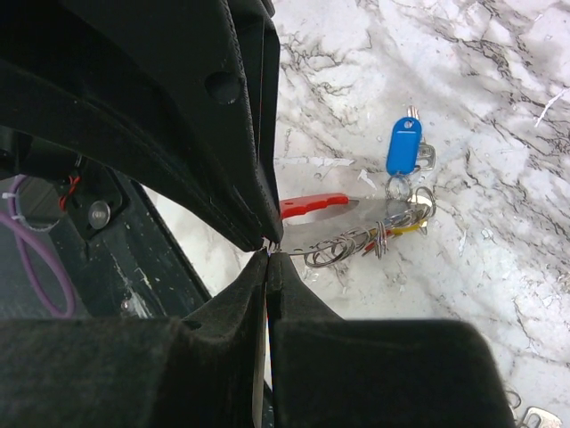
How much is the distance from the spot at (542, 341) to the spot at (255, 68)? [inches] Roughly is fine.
10
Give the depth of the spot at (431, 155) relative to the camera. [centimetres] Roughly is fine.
27
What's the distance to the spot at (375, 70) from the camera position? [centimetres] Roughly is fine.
29
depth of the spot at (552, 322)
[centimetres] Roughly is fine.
23
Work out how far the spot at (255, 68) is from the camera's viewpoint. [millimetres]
112
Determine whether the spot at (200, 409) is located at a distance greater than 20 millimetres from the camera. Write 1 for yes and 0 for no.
1
